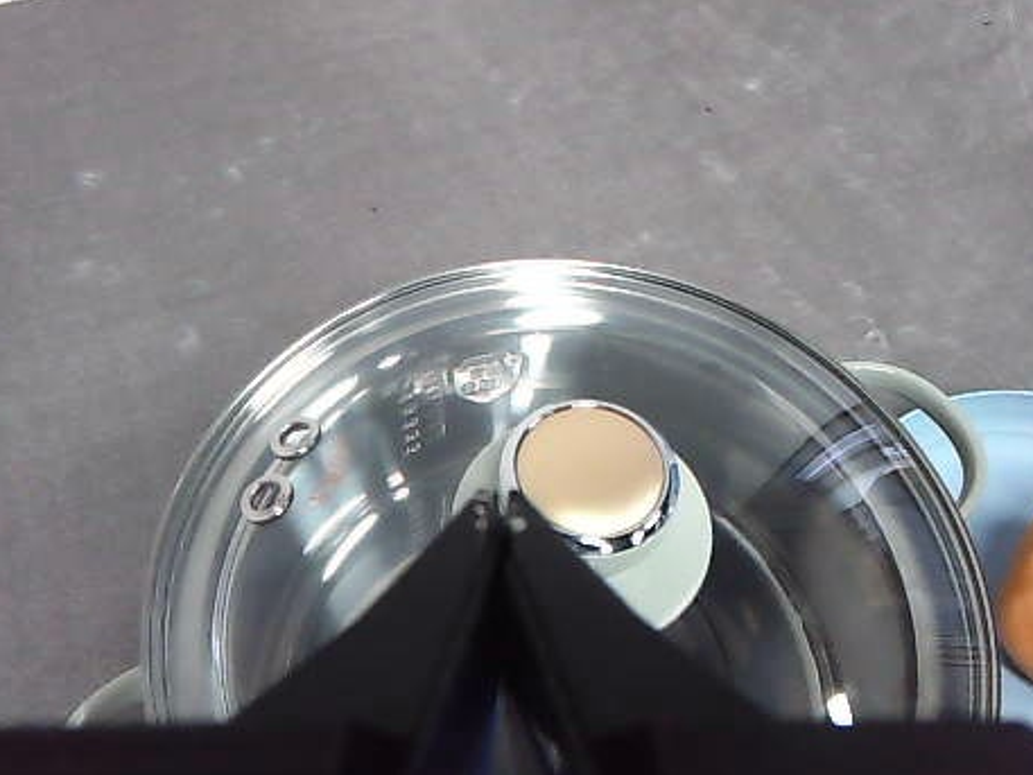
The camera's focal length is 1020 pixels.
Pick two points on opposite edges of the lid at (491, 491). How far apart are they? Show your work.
True size ~ 23.7 cm
Edges: (178, 489), (946, 494)
Size in pixels = sqrt((946 - 178)**2 + (494 - 489)**2) = 768 px
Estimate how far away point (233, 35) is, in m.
0.698
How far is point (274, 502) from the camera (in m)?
0.333
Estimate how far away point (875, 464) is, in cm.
32.6
